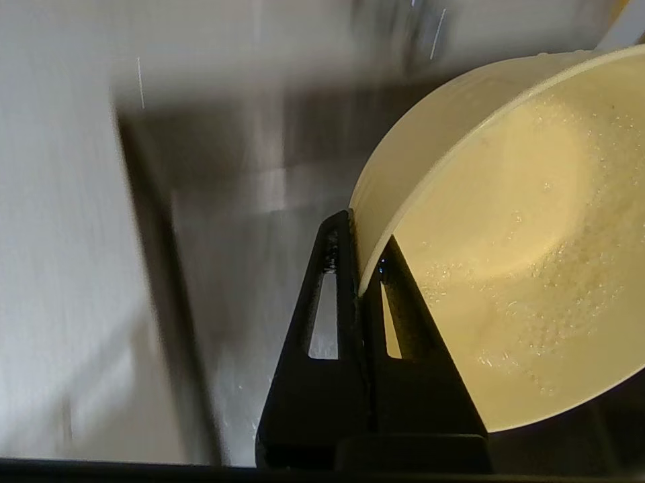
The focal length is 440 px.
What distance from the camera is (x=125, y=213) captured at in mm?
323

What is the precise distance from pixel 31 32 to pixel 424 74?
0.37 m

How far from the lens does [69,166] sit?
12.87 inches

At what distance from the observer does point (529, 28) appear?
53.4 cm

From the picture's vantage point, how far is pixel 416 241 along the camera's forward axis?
167 mm

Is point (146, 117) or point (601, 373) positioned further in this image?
point (146, 117)

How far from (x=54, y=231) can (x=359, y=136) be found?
30.7 cm

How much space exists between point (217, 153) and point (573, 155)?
0.36 m

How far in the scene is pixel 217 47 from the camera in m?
0.41

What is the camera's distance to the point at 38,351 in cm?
27.0

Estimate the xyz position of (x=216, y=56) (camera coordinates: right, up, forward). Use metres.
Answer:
(-0.101, 0.173, 0.406)

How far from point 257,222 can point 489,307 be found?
40.3cm

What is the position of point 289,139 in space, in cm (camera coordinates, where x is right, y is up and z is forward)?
(-3.7, 10.7, 46.4)

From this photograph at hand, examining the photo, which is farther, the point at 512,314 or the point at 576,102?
the point at 512,314

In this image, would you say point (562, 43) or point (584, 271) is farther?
point (562, 43)

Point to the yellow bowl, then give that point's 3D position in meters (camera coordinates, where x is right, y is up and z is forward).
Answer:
(555, 229), at (0.091, 0.005, 0.173)

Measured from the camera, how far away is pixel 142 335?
11.42 inches

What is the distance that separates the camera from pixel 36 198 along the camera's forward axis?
31.0 centimetres
